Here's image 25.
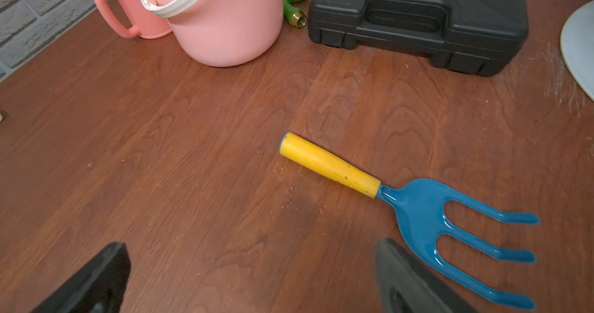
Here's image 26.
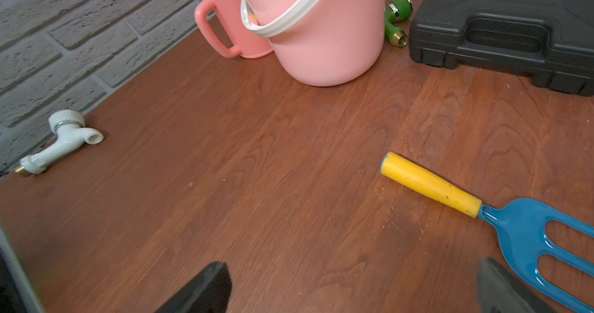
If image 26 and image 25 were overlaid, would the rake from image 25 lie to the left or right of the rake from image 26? Left
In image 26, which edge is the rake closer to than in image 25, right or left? Right
